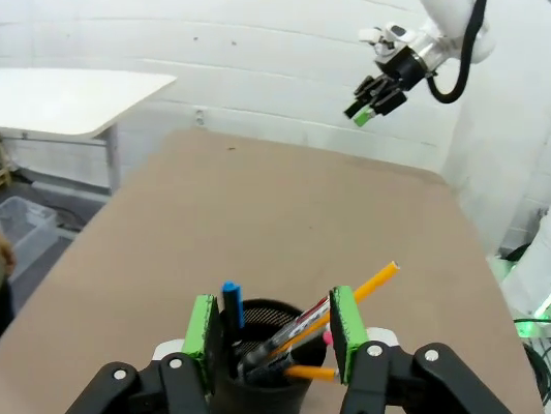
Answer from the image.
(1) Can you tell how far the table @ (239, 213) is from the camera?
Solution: Roughly 54.5 cm.
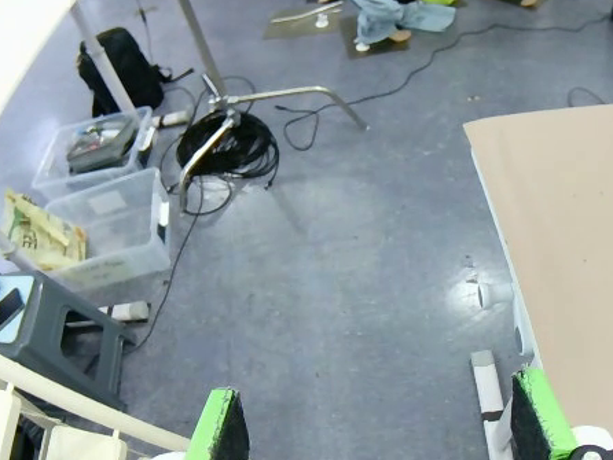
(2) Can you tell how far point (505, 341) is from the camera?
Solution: Roughly 129.3 cm.
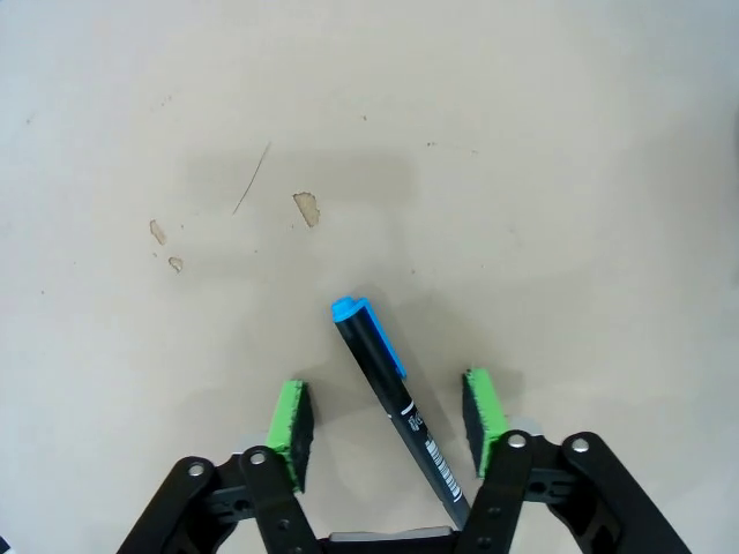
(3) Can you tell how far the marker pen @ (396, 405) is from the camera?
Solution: Roughly 14.5 cm.
